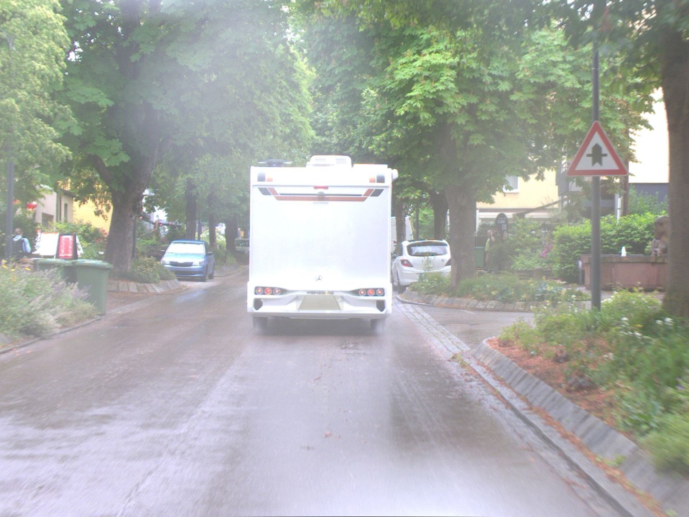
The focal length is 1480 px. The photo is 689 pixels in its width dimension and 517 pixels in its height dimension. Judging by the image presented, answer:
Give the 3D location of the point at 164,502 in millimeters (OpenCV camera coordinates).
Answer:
(-1031, 1385, 8460)

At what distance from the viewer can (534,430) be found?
1174 centimetres

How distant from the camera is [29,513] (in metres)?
8.16

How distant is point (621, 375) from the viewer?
12674mm

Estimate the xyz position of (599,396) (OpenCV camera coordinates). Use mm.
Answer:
(2138, 1147, 12368)

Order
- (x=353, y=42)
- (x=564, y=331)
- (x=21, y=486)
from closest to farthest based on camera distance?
(x=21, y=486)
(x=564, y=331)
(x=353, y=42)

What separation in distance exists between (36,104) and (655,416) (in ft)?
60.4

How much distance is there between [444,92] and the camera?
95.5 feet

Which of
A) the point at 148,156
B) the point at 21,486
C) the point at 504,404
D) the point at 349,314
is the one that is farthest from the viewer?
the point at 148,156

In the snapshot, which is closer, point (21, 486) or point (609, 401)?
point (21, 486)

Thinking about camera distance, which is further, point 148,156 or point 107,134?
point 148,156

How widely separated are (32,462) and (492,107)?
21134mm

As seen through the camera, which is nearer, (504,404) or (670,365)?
(670,365)

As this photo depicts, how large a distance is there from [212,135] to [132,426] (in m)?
28.3

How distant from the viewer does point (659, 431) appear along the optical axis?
32.0ft

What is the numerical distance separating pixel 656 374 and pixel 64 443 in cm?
433

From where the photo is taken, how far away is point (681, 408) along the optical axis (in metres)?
10.0

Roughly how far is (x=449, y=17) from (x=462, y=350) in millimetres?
5218

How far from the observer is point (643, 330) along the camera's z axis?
1482 cm

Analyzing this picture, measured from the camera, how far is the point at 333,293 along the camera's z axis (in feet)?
73.3

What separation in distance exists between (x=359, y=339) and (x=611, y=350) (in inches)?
300

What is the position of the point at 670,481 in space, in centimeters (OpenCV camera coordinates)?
(187, 126, 844)

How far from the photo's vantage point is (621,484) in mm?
8989
